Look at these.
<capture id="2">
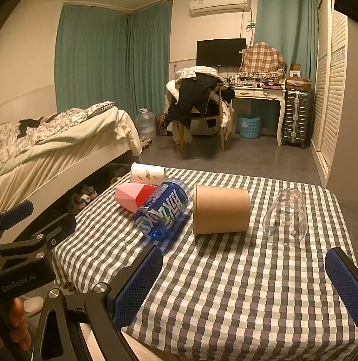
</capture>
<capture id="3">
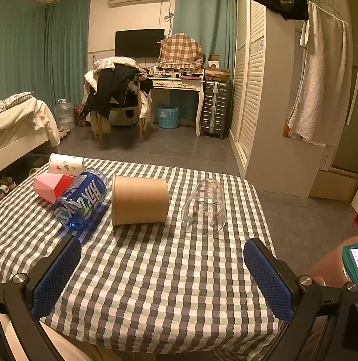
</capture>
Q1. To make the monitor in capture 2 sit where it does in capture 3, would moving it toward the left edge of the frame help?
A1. yes

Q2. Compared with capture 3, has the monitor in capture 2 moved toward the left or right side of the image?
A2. right

